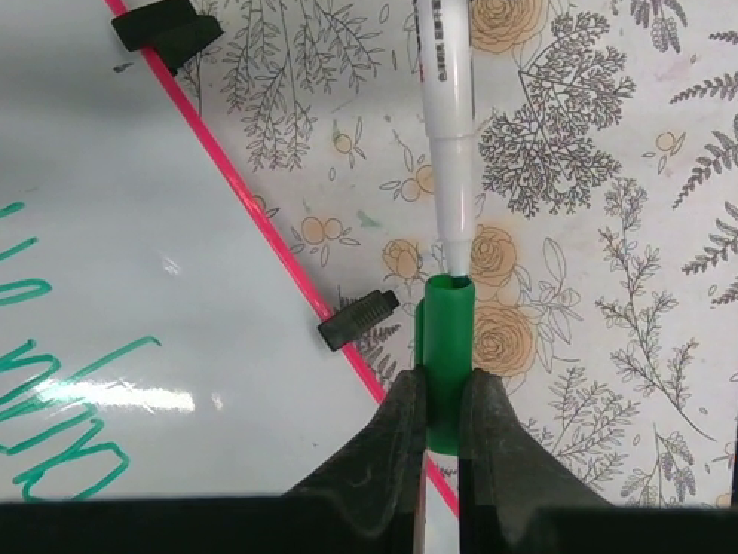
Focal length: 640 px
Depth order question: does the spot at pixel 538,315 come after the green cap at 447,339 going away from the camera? Yes.
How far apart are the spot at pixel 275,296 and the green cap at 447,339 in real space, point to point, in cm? 15.8 cm.
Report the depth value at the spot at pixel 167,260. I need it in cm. 26.6 cm.
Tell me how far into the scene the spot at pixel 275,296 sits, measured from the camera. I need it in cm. 28.1 cm.
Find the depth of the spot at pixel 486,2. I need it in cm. 26.2 cm.
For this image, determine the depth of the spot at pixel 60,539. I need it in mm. 34 mm.
